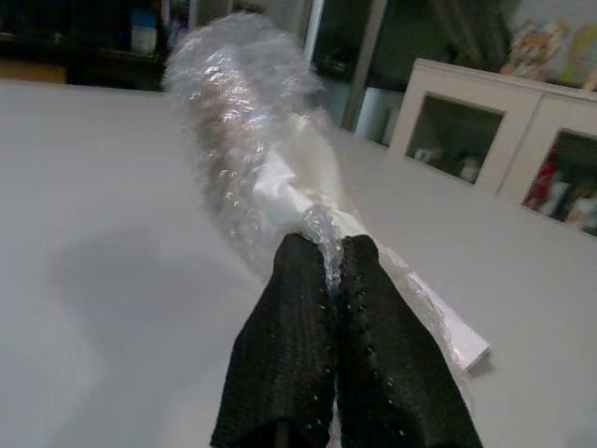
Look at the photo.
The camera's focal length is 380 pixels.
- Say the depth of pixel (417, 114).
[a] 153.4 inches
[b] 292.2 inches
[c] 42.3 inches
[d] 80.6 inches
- [c] 42.3 inches
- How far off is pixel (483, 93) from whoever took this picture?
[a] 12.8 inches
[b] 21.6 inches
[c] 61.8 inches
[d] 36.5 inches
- [d] 36.5 inches
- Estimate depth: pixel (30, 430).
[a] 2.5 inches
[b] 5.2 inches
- [b] 5.2 inches
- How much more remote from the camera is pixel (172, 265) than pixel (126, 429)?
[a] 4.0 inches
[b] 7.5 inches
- [a] 4.0 inches
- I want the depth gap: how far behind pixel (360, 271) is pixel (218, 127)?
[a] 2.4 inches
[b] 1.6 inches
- [a] 2.4 inches
